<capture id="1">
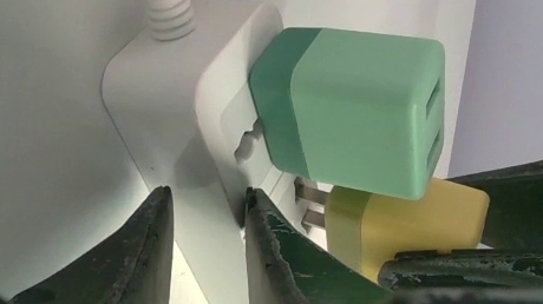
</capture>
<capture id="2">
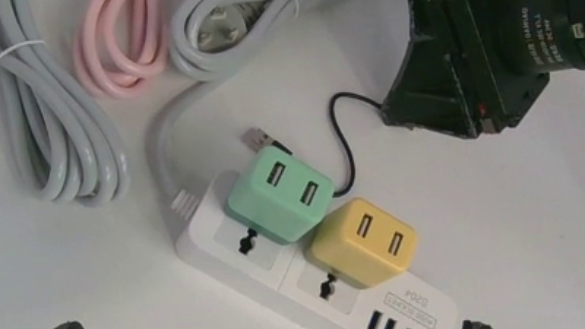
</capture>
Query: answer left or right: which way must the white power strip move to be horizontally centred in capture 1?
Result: right
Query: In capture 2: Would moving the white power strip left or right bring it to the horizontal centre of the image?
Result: left
